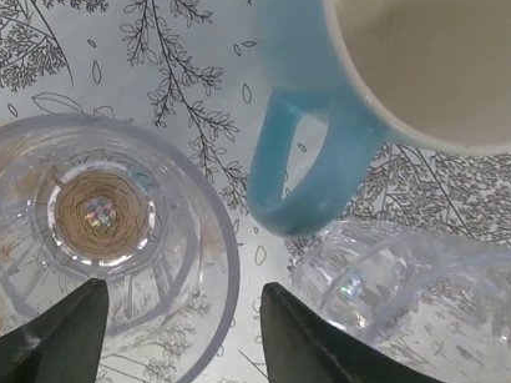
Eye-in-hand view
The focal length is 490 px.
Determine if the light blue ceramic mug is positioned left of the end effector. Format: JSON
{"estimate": false}
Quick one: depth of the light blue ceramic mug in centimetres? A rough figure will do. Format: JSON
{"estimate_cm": 17}
